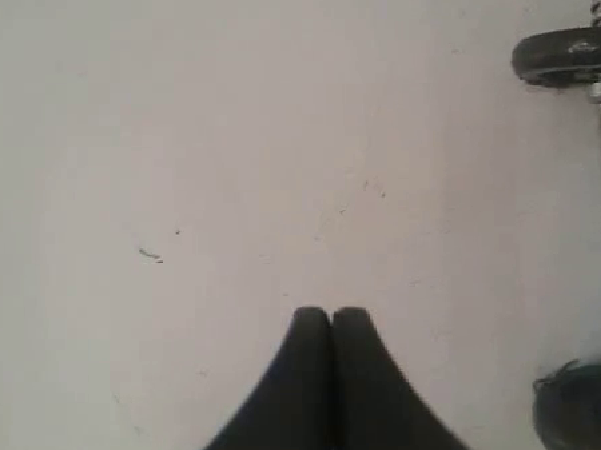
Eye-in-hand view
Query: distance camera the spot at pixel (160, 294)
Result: ~0.317 metres.
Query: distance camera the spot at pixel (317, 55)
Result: ~0.321 metres.
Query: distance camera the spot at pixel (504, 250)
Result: ~0.312 metres.
